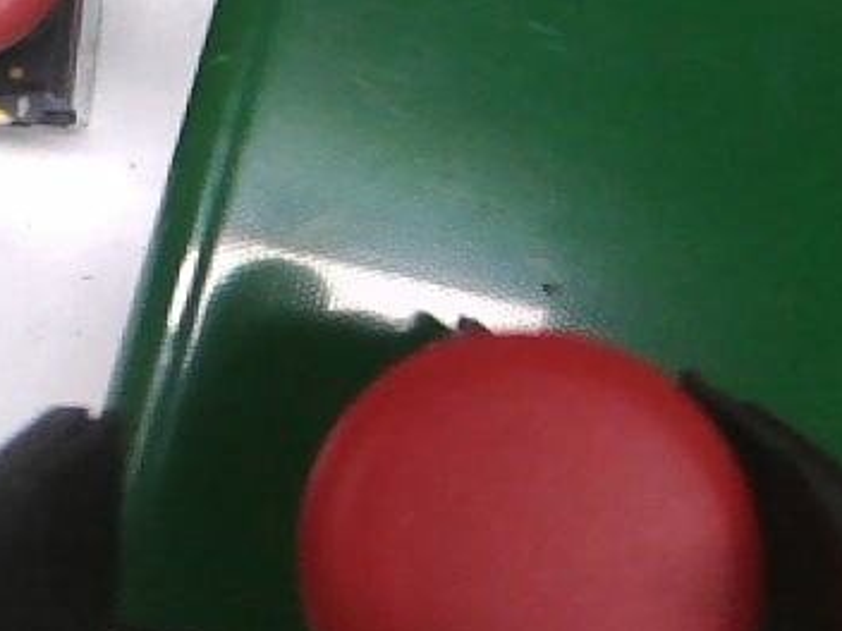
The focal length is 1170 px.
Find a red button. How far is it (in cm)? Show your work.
Location: (529, 543)
Edges: (302, 565), (761, 565)
Size in the image = 761 - 302 = 459 px
True size ≈ 3.9 cm
Depth = focal length * true size / size in the image = 1170 * 3.9 / 459 = 9.9 cm
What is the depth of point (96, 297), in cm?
23.3
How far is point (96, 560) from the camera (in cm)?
11.0
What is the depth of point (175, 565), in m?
0.164
